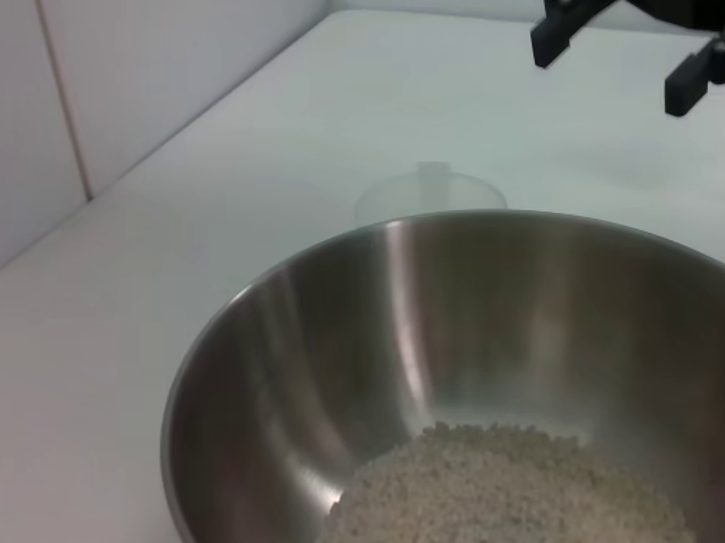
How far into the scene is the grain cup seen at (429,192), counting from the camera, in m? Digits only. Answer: 0.574
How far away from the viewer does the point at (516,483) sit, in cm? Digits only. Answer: 36.7
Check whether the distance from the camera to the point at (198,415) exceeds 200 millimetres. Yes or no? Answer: yes
